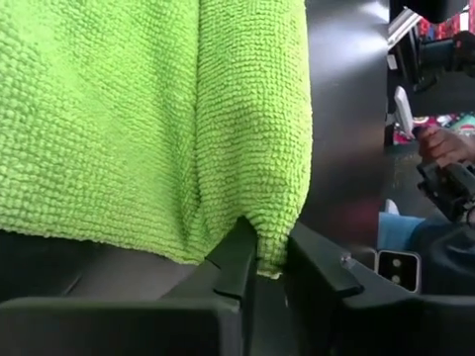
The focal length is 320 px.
Prompt: How far must I translate sideways so my jaws align with the towel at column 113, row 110?
Response: Left 4.8 centimetres

Prompt: Wrist camera view: which way, up or down, to aim the gripper at the towel?
Response: Up

